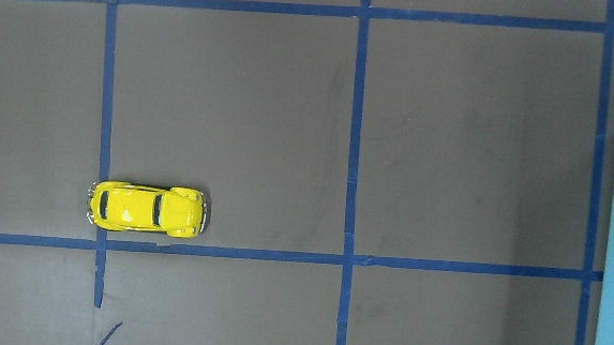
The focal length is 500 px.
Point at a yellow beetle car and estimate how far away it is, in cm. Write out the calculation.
Position in the image: (119, 206)
Endpoints: (89, 203), (206, 215)
Span in pixels = sqrt((206 - 89)^2 + (215 - 203)^2) = 118 px
True span: about 11.2 cm
Distance = focal length * true span / span in pixels = 500 * 11.2 / 118 = 47.5 cm
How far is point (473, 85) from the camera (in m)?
0.48
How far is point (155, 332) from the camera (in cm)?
50.1
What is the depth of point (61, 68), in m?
0.48
